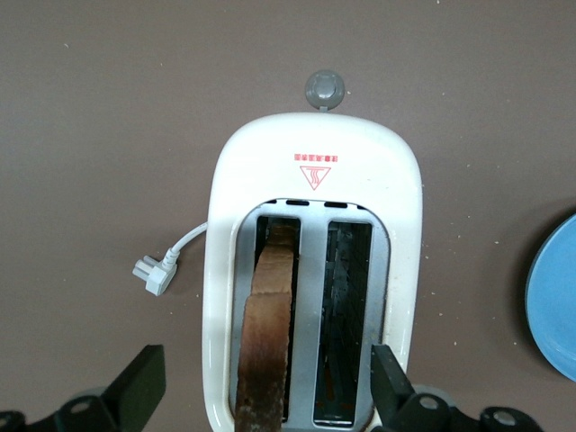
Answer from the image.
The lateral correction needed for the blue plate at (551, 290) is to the right.
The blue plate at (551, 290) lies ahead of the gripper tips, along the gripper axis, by 19 cm.
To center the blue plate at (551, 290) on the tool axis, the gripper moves 28 cm to the right and 3 cm down.
